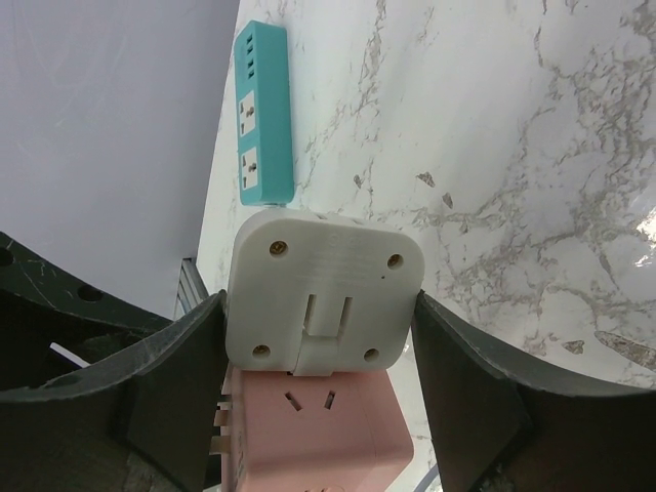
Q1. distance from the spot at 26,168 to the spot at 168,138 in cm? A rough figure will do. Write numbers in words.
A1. Seventeen centimetres

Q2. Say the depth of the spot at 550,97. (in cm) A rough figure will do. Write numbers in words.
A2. Seventeen centimetres

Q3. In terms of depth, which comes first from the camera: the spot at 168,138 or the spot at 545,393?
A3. The spot at 545,393

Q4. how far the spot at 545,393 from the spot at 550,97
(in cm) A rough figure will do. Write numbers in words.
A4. Fifteen centimetres

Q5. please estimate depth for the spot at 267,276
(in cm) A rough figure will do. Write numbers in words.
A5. Twelve centimetres

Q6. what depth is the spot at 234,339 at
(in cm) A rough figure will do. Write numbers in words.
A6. Thirteen centimetres

